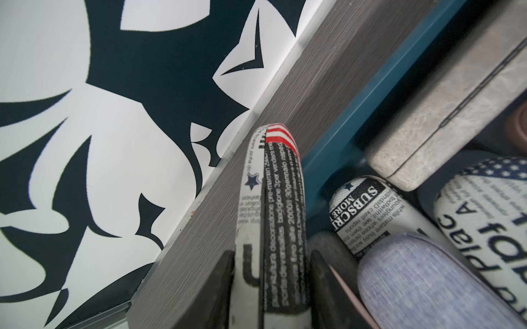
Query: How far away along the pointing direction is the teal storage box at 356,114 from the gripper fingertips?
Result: approx. 3.0 in
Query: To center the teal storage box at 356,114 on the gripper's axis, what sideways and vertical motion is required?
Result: right 2.6 in, up 2.1 in
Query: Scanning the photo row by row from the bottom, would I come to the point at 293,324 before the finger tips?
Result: yes
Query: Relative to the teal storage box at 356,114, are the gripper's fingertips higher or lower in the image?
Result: lower
